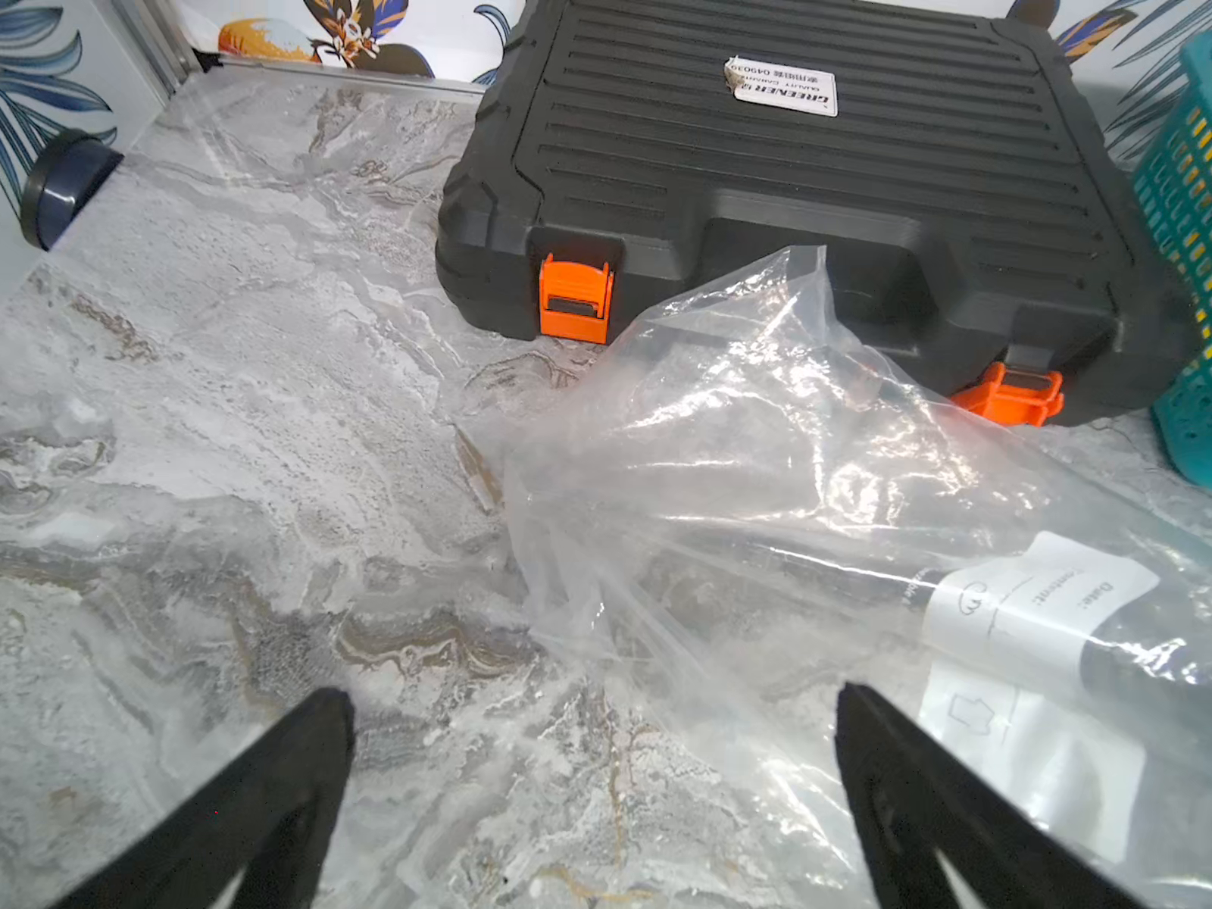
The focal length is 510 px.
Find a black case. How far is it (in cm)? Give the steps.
Pixel: (962, 194)
Opposite edges: (473, 133), (1150, 240)
Size in the image = √((1150 − 473)² + (240 − 133)²) = 685 px
Physical size ≈ 34.7 cm
Distance = focal length × physical size ÷ size in the image = 510 × 34.7 ÷ 685 = 25.8 cm
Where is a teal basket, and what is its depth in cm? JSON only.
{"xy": [1199, 219], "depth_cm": 28.1}
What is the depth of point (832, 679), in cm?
22.5
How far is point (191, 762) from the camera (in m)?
0.200
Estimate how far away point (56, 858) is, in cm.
18.5
